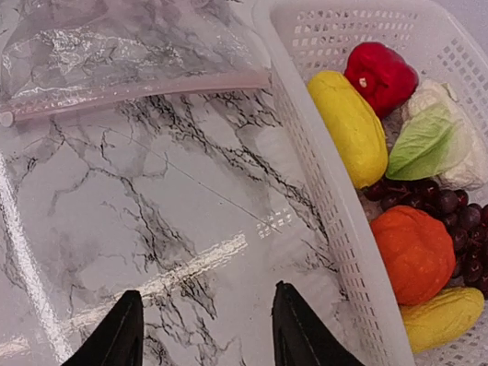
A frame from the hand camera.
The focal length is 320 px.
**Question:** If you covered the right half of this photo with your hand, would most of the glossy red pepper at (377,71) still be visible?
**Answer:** No

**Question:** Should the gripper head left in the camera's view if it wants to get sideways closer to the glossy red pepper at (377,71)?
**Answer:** No

